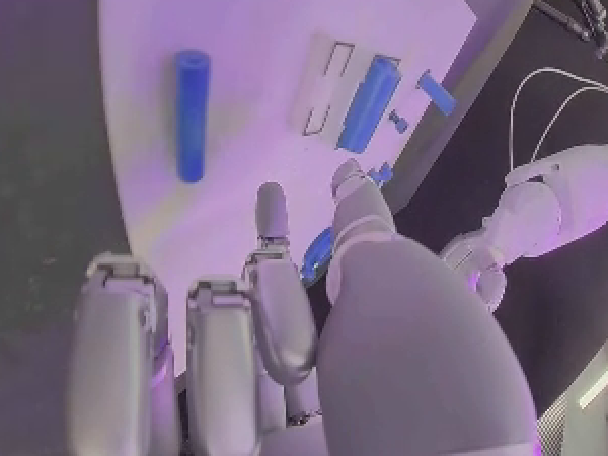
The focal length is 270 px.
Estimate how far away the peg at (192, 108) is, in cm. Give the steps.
Physical size: about 4.9 cm
Endpoints: (192, 51), (192, 183)
Size in pixels = 183 - 51 = 132 px
Depth = focal length * physical size / size in pixels = 270 * 4.9 / 132 = 10.0 cm
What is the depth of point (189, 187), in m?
0.14
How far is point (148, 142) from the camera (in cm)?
10.4
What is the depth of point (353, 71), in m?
0.16
